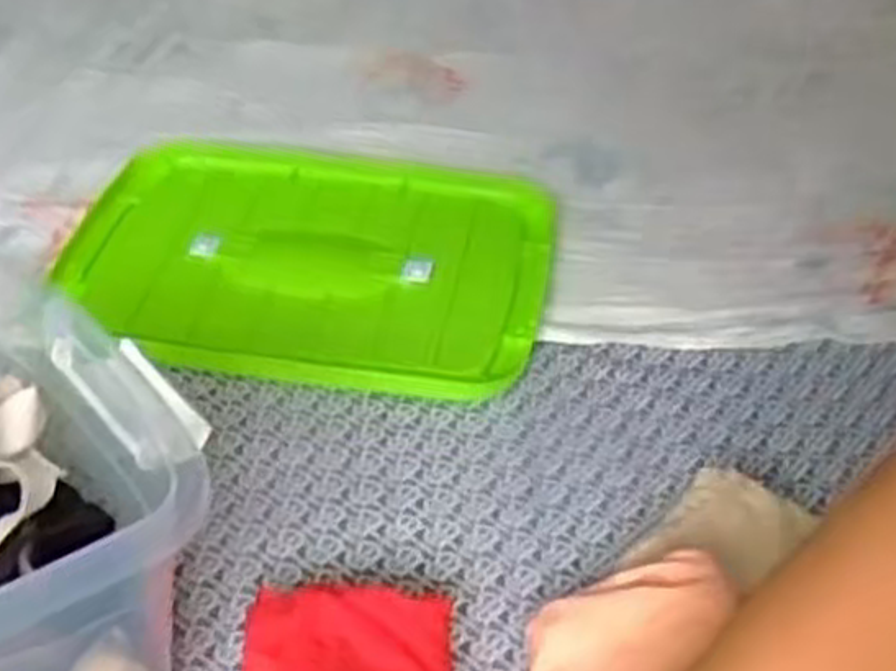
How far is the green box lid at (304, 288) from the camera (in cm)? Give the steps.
Edges: (68, 237), (546, 298)
Actual size ≈ 35.4 cm
Apparent size = √((546 - 68)² + (298 - 237)²) = 482 px
Focal length ≈ 1250 px
Distance = focal length · actual size / apparent size = 1250 · 35.4 / 482 = 91.8 cm
